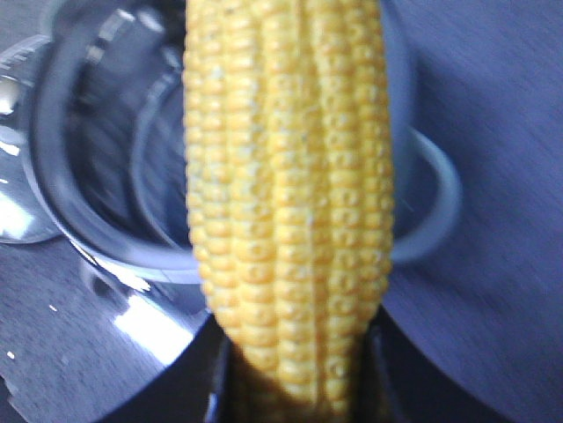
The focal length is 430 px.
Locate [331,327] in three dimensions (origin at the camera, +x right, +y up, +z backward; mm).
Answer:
(8, -23, -78)

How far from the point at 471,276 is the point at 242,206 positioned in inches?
11.09

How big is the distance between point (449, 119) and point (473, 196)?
2.81 inches

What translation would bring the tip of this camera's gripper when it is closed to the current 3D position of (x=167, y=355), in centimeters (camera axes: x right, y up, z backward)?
(-9.1, -8.7, -21.8)

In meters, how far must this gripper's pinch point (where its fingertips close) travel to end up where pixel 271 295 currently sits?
0.042

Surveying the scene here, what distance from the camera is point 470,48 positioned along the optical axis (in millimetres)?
388

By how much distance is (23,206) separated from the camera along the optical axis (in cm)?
41.0

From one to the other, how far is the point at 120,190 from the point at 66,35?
0.386 ft

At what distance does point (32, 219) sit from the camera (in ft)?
1.321

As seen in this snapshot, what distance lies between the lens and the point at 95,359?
1.132ft

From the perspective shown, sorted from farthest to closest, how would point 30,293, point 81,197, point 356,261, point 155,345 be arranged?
point 30,293
point 155,345
point 81,197
point 356,261

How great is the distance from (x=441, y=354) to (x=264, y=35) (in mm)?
282

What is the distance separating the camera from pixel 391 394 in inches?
2.64

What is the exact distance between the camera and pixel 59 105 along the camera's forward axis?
30.0 centimetres

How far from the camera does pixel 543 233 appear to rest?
0.318 meters

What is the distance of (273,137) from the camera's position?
0.079 m

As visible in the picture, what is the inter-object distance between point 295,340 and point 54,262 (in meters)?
0.371

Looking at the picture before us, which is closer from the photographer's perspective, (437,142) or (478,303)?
(478,303)

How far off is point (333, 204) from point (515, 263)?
287mm

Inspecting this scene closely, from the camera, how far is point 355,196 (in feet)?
0.259

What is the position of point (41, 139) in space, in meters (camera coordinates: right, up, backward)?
(-0.158, 0.041, -0.283)

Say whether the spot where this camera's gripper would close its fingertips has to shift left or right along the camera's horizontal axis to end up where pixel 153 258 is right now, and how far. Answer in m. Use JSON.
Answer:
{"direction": "left", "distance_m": 0.070}

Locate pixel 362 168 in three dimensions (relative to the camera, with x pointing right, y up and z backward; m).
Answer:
(0.015, 0.006, -0.081)

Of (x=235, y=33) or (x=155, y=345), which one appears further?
(x=155, y=345)

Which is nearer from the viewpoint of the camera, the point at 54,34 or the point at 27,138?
the point at 27,138

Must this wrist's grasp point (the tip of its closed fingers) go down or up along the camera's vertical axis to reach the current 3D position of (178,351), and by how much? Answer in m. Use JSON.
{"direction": "down", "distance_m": 0.083}

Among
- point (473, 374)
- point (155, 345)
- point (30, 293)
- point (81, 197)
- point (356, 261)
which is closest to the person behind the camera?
point (356, 261)
